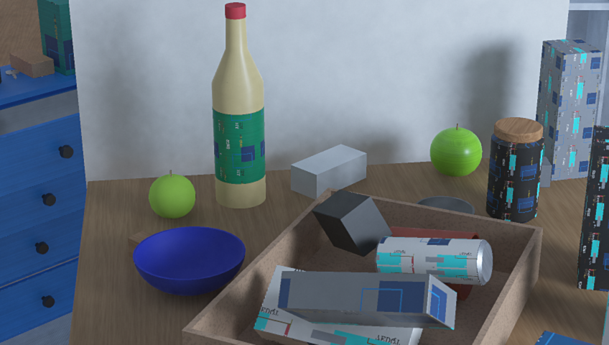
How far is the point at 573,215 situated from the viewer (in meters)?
1.552

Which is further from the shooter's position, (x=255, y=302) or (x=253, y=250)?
(x=253, y=250)

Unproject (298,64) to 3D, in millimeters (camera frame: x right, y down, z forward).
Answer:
(-10, -177, 1727)

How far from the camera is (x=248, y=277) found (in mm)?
1250

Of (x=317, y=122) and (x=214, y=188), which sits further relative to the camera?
(x=317, y=122)

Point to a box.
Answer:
[568, 104]

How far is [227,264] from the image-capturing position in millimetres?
1391

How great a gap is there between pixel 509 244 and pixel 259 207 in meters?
0.395

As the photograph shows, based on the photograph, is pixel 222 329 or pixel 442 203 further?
pixel 442 203

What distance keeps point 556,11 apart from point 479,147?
0.948ft

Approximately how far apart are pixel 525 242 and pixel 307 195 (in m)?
0.380

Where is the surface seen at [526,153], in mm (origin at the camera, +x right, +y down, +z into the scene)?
(310, -27, 1474)

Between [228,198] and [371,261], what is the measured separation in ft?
0.884

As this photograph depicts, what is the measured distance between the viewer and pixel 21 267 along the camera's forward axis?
225.5 cm

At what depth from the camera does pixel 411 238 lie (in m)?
1.273

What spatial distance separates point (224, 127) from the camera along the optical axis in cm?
152.7

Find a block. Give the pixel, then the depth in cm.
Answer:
(328, 170), 160.1 cm

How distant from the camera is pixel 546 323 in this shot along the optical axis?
4.208 feet

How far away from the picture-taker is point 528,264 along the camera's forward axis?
50.94 inches
